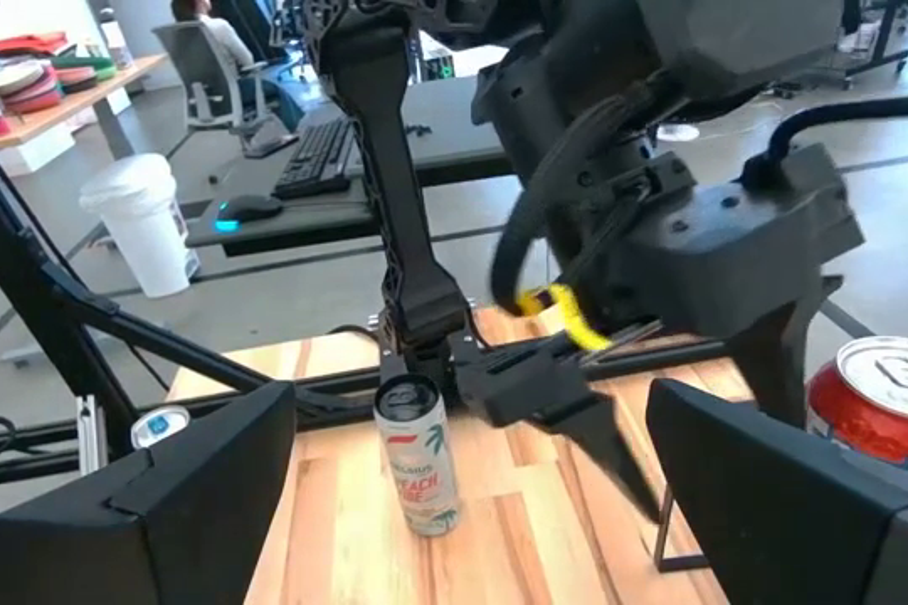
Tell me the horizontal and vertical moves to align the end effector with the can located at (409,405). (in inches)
0.9 inches to the left and 6.7 inches down should do it.
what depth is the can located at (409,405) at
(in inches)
Around 17.0 inches.
